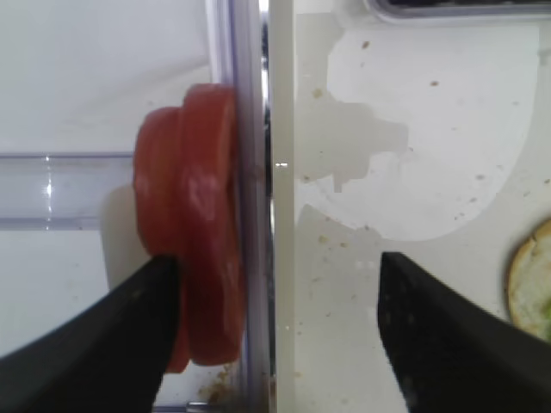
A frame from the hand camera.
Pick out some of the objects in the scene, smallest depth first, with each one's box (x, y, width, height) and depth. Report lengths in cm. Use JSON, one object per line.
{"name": "red tomato slice", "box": [178, 84, 67, 282], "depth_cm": 11.6}
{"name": "red tomato slice", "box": [133, 108, 56, 265], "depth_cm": 11.7}
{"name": "clear plastic container", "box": [0, 0, 270, 411], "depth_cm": 17.0}
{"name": "clear plastic container", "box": [275, 0, 276, 413], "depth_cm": 17.1}
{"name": "round bread bun", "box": [507, 220, 44, 122], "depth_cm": 18.0}

